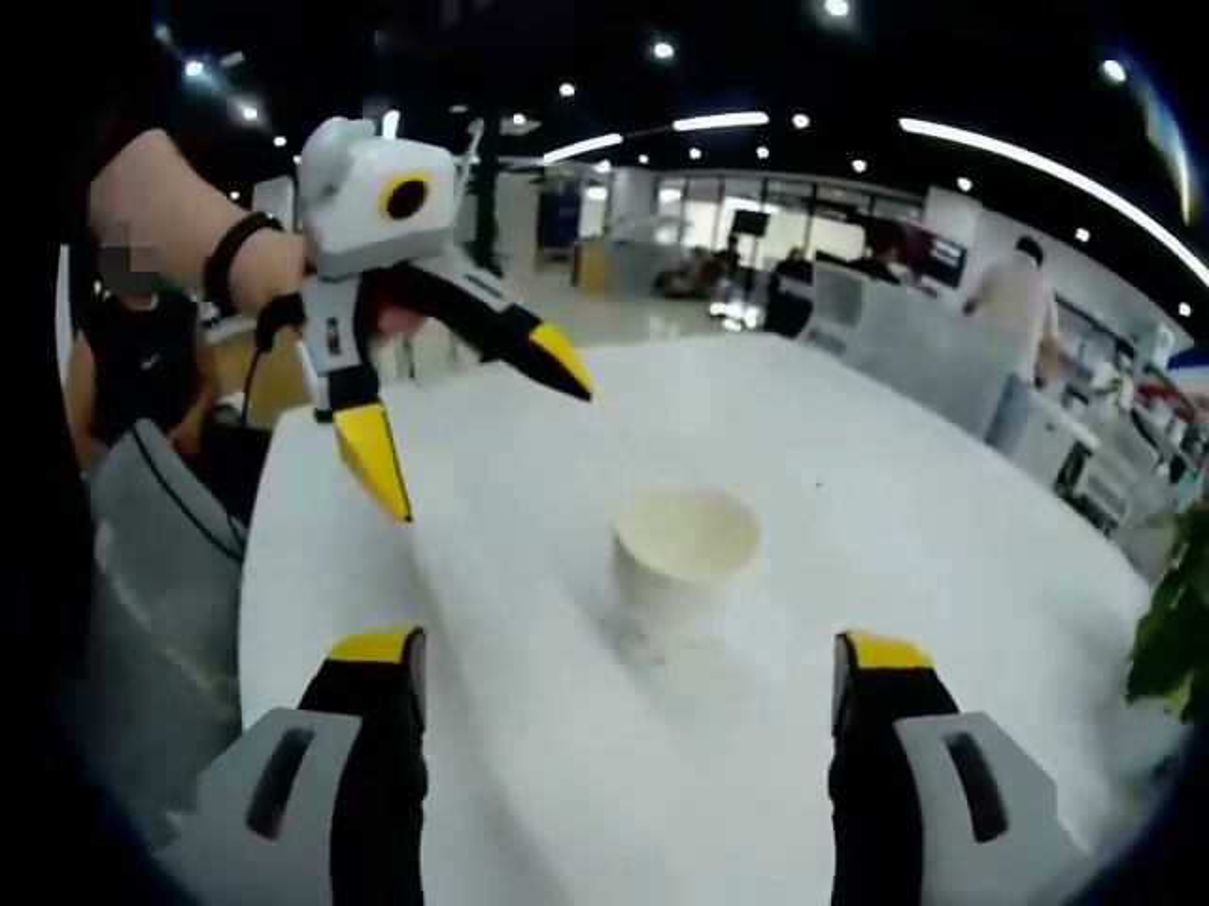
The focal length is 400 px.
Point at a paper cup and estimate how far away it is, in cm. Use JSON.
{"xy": [682, 542], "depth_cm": 18.6}
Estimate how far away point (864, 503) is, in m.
0.412
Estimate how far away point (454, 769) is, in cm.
15.6
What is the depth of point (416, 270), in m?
0.176
